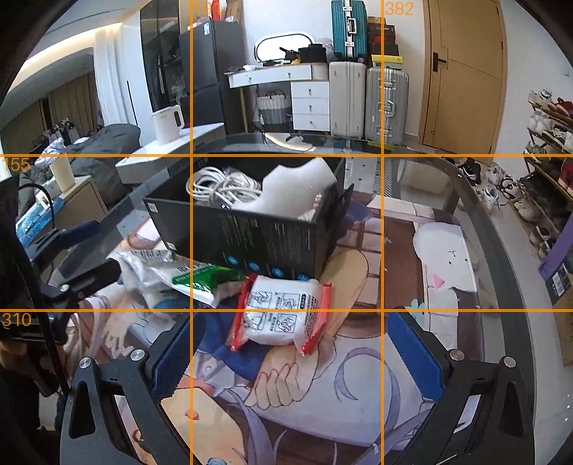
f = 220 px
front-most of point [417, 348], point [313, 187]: Point [417, 348]
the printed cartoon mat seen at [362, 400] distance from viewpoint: 115 mm
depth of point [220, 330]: 158 mm
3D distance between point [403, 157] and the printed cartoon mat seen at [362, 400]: 509 mm
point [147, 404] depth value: 39 mm
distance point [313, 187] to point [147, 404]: 152 mm
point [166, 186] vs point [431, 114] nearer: Point [166, 186]
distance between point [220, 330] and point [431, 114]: 2442 mm
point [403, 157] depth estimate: 452 mm
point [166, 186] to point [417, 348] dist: 252 mm
